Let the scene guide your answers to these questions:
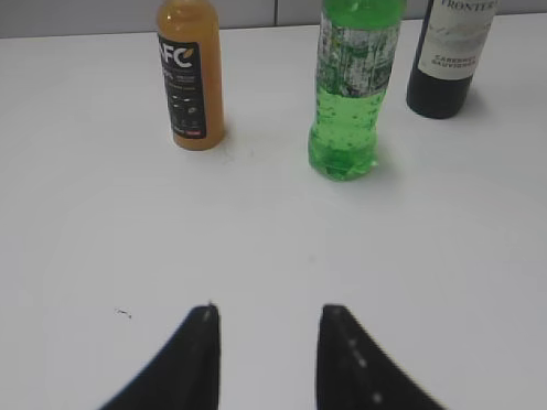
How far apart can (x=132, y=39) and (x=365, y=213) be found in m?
0.393

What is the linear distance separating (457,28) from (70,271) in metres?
0.403

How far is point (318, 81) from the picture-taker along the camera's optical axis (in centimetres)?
45.5

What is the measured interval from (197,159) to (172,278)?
0.146 meters

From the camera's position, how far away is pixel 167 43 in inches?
18.02

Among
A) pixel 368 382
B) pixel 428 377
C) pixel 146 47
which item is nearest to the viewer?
pixel 368 382

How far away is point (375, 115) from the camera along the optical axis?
0.473m

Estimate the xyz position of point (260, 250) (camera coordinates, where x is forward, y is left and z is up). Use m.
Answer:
(0.456, 0.011, -0.039)

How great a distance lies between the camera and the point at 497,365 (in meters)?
0.394

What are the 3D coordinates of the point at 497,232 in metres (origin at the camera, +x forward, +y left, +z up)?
(0.485, -0.197, -0.024)

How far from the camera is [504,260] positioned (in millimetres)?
463

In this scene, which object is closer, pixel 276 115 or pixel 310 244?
pixel 310 244

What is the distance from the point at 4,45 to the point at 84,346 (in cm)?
44.8

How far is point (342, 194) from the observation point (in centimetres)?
50.8

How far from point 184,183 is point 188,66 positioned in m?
0.108

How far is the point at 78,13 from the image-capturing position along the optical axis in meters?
0.680

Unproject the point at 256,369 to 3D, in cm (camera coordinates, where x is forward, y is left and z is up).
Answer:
(38.1, 1.2, -11.6)

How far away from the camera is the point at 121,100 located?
59.4cm

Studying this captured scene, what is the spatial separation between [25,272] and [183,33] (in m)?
0.232

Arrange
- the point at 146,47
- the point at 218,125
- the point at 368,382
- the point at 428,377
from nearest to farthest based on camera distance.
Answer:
the point at 368,382, the point at 428,377, the point at 218,125, the point at 146,47

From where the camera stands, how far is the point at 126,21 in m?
0.696

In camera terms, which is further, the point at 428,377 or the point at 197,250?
the point at 197,250
